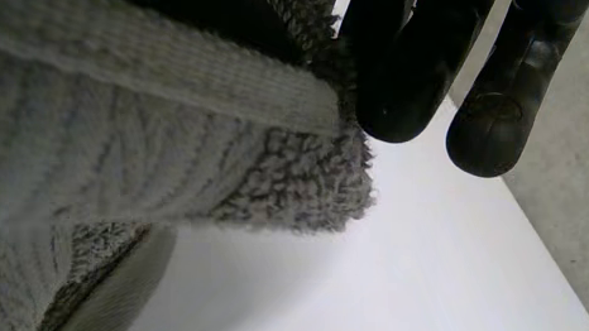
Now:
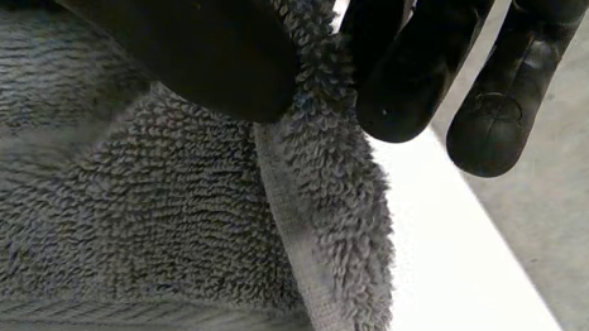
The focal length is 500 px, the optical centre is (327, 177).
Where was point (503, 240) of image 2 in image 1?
[539, 239]
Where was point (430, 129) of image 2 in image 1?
hidden
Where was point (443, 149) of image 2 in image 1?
hidden
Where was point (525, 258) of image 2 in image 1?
[562, 258]
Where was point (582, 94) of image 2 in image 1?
out of view
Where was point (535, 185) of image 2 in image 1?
[576, 181]
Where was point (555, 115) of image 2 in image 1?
out of view
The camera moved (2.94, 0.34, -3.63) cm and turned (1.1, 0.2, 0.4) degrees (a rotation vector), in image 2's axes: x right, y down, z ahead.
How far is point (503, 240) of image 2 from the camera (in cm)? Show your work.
Same point in image 1: (539, 239)
Lens distortion: small
Corrected for the turn = (539, 239) rotated by (-1.1, -0.2, -0.4) degrees = (538, 247)
Disparity in x = 538 - 503 = 35 px
Pixels from centre = 538 - 327 = 211 px
Depth = (focal length · move right - pixels from centre · move ahead) / disparity = (500 · 2.94 - 211 · (-3.63)) / 35 = (1470 - (-765.93)) / 35 = 2235.93 / 35 = 63.9 cm
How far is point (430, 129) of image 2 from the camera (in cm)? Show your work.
Same point in image 1: hidden, so can't triangulate
Estimated depth ≈ 64.6 cm
